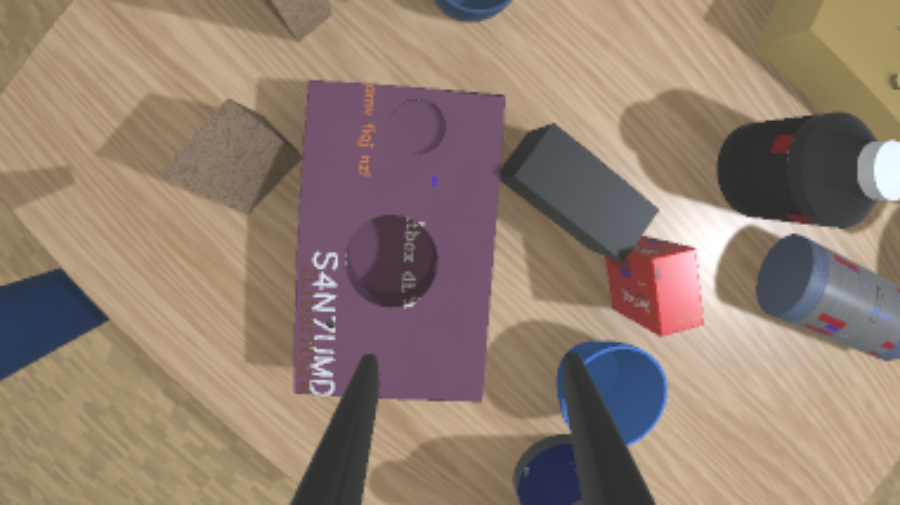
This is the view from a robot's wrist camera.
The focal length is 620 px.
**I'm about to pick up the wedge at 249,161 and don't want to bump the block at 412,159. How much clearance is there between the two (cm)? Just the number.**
0.5

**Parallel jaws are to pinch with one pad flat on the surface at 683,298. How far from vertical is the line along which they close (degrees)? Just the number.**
0

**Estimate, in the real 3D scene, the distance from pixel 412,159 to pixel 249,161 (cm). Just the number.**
8.6

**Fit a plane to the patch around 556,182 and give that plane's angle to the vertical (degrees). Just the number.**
90

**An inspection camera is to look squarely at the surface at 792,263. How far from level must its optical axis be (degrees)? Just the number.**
0

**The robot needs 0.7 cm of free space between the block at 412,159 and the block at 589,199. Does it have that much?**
no

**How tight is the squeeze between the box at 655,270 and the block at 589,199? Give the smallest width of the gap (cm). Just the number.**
0.4

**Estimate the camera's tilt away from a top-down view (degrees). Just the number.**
9

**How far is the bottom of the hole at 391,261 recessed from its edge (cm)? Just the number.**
4.0

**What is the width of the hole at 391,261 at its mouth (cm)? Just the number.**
4.8

